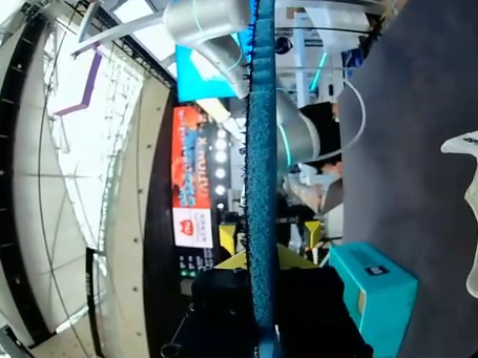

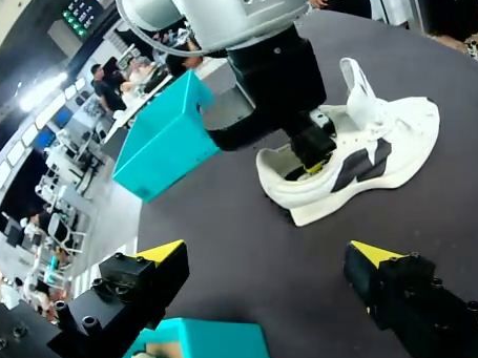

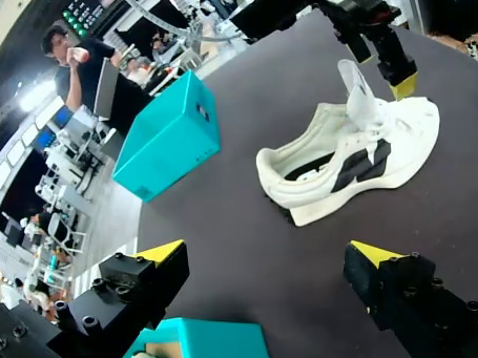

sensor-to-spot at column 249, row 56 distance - 0.9 m.
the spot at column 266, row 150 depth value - 0.3 m.
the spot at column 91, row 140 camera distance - 4.8 m.
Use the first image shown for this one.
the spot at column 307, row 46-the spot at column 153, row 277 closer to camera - The spot at column 307, row 46.
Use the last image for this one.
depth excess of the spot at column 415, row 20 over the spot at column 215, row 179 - 0.6 m.
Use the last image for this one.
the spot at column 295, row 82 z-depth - 0.5 m.
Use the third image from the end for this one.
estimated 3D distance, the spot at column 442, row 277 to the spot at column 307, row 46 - 3.9 m.
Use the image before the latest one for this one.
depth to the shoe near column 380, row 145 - 0.2 m.
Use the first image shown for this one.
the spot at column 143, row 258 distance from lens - 5.1 m.
